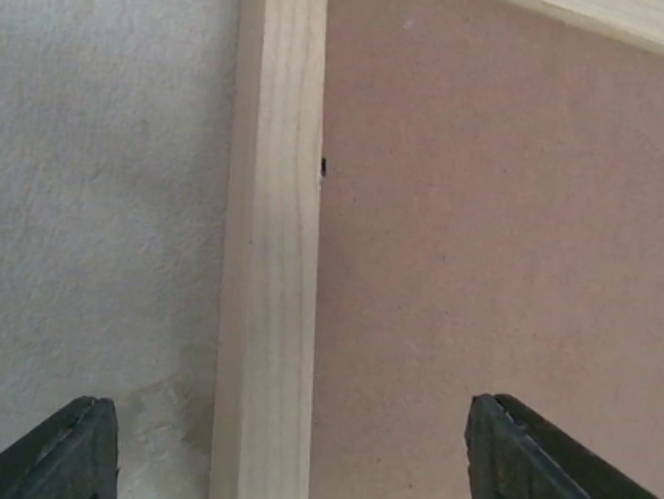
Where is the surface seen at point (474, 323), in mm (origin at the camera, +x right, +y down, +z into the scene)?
(35, 18, 160)

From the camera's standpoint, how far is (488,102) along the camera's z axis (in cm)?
17.2

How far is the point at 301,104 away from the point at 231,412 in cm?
6.5

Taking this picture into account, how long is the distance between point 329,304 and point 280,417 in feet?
0.092

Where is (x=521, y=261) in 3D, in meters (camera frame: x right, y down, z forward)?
(0.051, 0.003, 0.171)

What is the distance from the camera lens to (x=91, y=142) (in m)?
0.121

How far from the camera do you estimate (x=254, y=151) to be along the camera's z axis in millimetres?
126

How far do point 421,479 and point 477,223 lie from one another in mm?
64

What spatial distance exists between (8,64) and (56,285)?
4.4 cm

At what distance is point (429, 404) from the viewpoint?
151 mm

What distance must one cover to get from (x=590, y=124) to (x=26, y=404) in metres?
0.170

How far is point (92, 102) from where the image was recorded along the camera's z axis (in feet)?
0.400

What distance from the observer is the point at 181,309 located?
12.8 centimetres

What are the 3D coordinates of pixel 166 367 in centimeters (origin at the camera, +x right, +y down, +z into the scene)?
(-3.4, 2.4, 12.5)

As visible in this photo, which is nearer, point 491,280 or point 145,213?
point 145,213

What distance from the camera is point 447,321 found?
15.6cm

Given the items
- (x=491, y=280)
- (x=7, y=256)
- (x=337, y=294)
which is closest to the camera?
(x=7, y=256)

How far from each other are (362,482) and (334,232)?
0.055 m

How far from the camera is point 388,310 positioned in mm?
148

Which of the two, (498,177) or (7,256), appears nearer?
(7,256)

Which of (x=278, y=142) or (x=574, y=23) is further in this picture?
(x=574, y=23)

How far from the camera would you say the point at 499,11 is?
17.8 centimetres

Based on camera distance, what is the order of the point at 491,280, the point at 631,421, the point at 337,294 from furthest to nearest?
the point at 631,421
the point at 491,280
the point at 337,294
